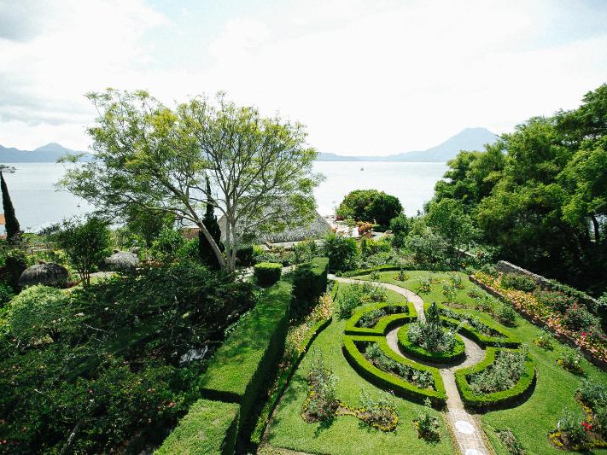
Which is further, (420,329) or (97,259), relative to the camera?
(97,259)

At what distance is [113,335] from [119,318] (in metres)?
0.56

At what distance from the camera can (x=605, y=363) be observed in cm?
1046

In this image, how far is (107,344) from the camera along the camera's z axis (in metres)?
10.3

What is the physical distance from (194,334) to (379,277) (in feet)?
44.2

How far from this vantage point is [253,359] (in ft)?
29.9

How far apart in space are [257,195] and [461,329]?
43.2ft

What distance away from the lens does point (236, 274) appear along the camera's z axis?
16.1 m

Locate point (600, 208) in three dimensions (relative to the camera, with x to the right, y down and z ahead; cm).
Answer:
(1655, -105, 1720)

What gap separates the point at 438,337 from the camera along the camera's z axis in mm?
12231

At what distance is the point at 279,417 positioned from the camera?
8.84 meters

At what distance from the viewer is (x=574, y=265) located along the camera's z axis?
1999 cm

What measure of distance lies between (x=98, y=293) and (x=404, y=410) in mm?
12208

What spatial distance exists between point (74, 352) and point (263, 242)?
2264cm

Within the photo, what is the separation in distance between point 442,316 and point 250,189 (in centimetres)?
1304

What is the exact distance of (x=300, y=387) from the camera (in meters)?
10.1

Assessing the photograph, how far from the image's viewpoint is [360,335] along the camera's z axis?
1288 cm

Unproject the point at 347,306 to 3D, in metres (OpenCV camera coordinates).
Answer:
(2.12, 3.82, 15.11)

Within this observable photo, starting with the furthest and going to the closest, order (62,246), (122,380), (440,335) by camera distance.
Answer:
(62,246) > (440,335) > (122,380)

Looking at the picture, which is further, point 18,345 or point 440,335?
point 440,335

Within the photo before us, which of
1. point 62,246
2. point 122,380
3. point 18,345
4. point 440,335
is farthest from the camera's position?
point 62,246

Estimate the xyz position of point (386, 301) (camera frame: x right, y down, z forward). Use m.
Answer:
(4.37, 3.92, 16.38)

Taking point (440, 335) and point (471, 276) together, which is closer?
point (440, 335)
